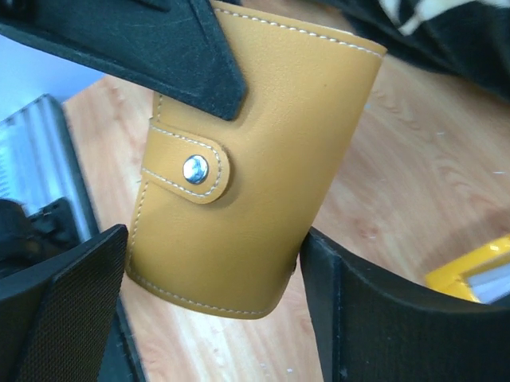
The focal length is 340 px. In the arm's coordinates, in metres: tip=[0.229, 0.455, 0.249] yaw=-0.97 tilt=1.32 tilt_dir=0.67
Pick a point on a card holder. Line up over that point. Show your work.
Card holder: pixel (251, 159)
Where the gripper would land: (213, 233)
Error right in the picture ≈ 0.026 m
Error up in the picture ≈ 0.009 m
Picture right, in the arm's axes = (cos(yaw), sin(yaw)) = (cos(-0.97), sin(-0.97)) = (0.565, -0.825)
Picture up, in the arm's axes = (-sin(yaw), cos(yaw)) = (0.825, 0.565)
Move = error right × picture right + error up × picture up = 0.026 × (0.565, -0.825) + 0.009 × (0.825, 0.565) = (0.022, -0.016) m
Target = tip + move = (0.229, 0.455) + (0.022, -0.016) = (0.251, 0.439) m
Distance to move = √(0.022² + (-0.016)²) = 0.027 m
Lined up already (within 0.02 m)? 0.027 ≥ 0.02, so no
